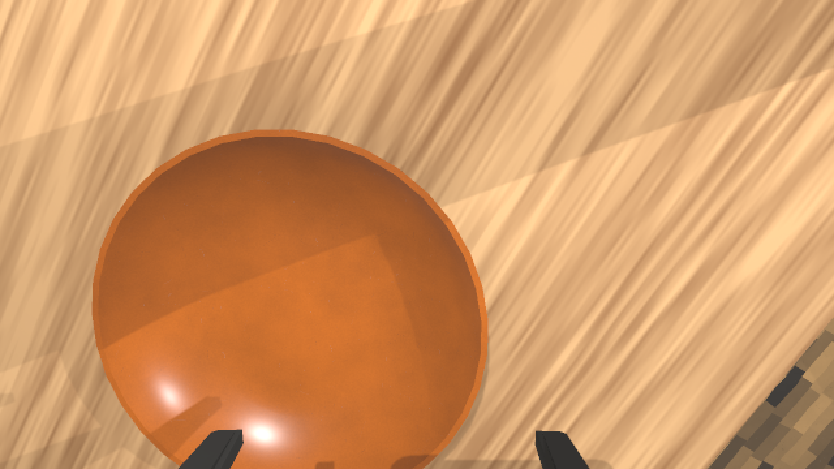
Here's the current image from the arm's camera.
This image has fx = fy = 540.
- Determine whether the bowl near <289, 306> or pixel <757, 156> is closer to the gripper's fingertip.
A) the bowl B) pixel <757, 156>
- A
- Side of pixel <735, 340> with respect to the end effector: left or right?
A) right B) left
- A
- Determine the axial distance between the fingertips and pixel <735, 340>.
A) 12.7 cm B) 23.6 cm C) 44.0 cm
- A
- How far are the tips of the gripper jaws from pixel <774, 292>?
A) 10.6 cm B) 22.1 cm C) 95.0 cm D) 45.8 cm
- B
